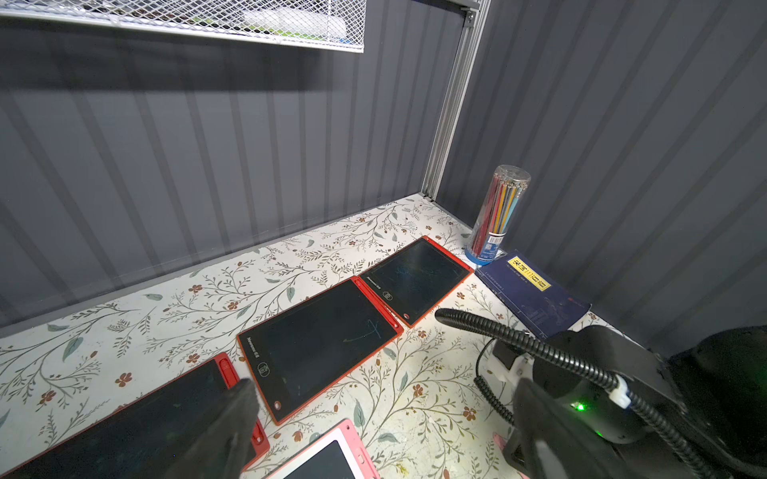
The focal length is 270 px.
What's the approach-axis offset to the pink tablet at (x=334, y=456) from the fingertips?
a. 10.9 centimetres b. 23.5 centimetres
a
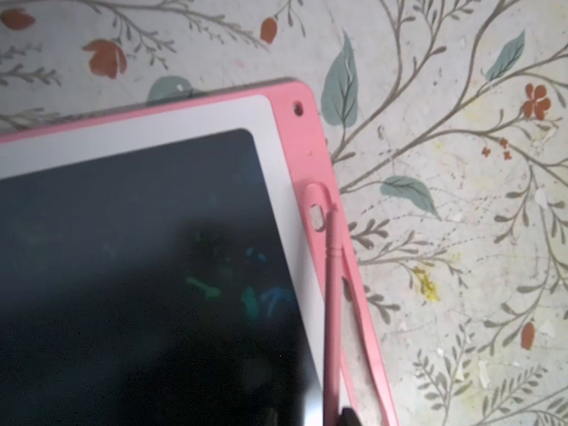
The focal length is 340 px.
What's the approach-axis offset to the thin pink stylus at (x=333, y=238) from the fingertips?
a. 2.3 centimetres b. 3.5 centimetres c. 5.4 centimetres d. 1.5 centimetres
b
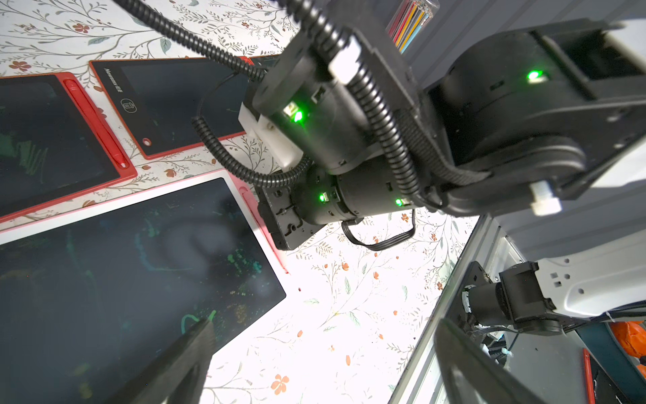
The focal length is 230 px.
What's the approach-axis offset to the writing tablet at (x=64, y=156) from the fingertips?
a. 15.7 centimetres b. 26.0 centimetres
a
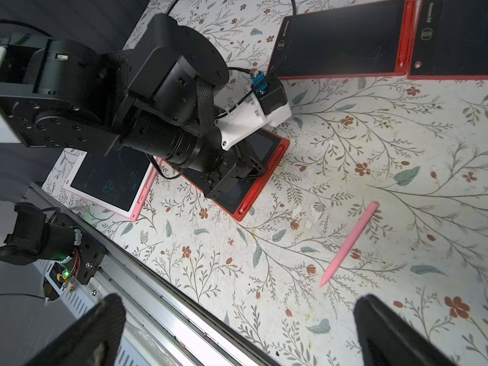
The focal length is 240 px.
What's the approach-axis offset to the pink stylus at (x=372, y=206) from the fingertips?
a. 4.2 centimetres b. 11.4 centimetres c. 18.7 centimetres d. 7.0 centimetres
c
